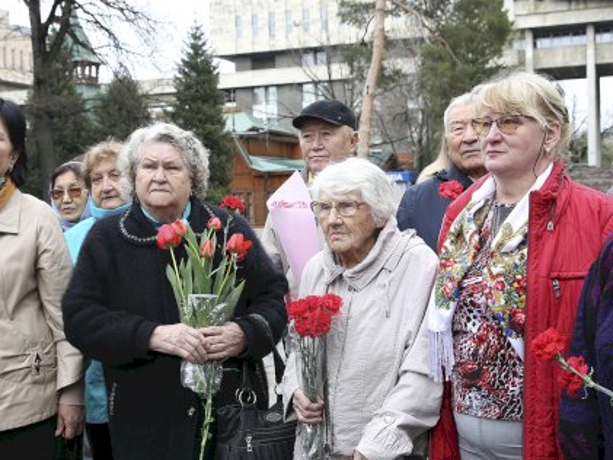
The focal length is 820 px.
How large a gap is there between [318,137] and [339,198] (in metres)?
1.47

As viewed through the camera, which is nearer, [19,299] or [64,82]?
[19,299]

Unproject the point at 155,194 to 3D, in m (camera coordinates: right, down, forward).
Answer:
(-0.63, -0.15, 3.40)

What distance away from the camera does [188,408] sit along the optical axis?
3.30 metres

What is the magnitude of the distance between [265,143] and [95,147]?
48.1 meters

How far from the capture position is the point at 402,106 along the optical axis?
42.3 metres

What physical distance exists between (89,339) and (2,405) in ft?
1.60

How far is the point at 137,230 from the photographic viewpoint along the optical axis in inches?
134

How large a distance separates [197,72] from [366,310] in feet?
135

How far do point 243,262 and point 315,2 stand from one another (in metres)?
77.2

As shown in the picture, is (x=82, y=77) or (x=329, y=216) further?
(x=82, y=77)

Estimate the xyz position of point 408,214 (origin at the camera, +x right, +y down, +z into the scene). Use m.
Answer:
(0.53, -0.08, 4.31)

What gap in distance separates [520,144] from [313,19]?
252ft

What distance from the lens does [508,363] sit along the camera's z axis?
284 cm

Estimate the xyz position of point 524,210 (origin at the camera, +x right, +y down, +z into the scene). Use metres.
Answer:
(0.76, -0.07, 2.90)

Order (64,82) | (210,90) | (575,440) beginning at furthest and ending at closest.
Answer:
(210,90) → (64,82) → (575,440)

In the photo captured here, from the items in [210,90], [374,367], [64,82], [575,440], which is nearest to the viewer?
[575,440]

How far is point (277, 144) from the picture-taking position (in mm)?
54598

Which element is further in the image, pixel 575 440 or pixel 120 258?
pixel 120 258

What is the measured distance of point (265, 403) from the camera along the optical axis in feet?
11.2

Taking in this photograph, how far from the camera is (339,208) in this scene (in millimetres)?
3175

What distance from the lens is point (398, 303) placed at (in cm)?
311

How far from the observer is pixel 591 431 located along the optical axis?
251 centimetres
